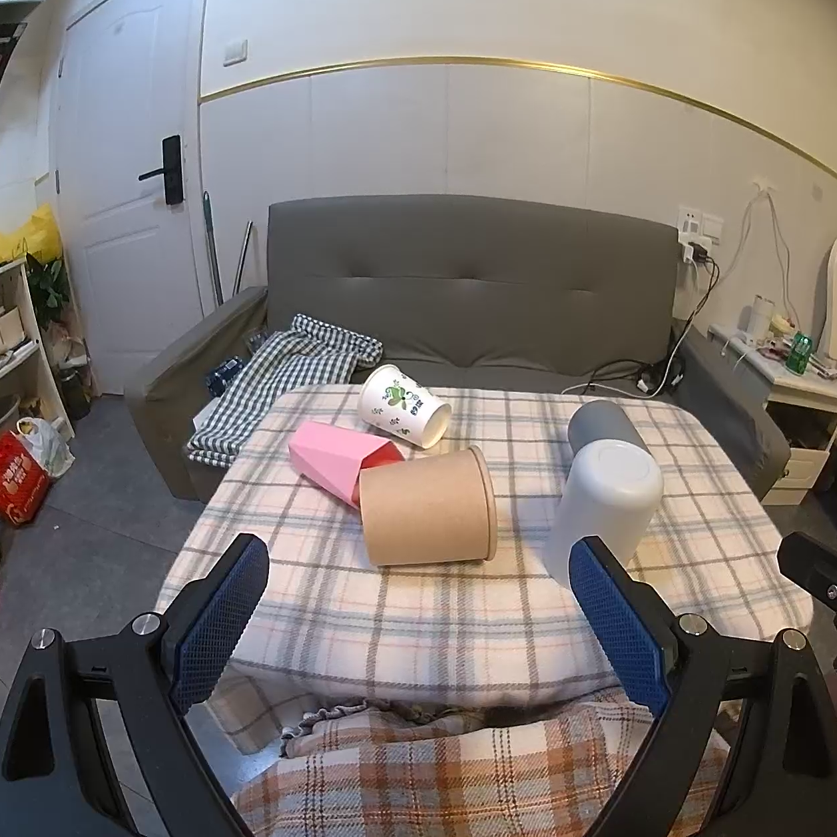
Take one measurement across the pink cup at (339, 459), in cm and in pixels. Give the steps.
Real size ≈ 6.0 cm
Edge pixels: (320, 488), (359, 431)
Apparent size = √((359 - 320)² + (488 - 431)²) = 69 px
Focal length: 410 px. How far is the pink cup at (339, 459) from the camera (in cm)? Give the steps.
Distance = focal length × real size / apparent size = 410 × 6.0 / 69 = 35.7 cm
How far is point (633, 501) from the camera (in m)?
0.23
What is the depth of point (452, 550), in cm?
26.9
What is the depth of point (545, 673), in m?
0.22
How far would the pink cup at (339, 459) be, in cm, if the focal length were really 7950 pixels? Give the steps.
Distance = focal length × real size / apparent size = 7950 × 6.0 / 69 = 691.3 cm
